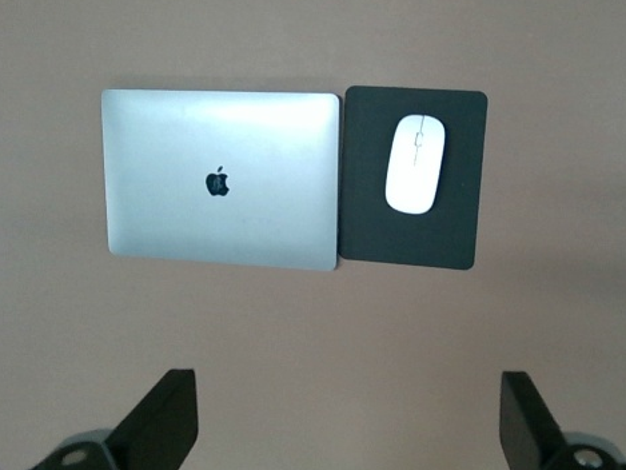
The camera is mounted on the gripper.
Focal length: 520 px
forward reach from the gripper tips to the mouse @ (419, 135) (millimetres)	433
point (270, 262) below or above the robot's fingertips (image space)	above
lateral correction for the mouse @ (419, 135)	right
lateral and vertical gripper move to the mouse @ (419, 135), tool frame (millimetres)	right: 54; up: 100
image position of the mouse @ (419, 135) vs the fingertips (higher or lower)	higher
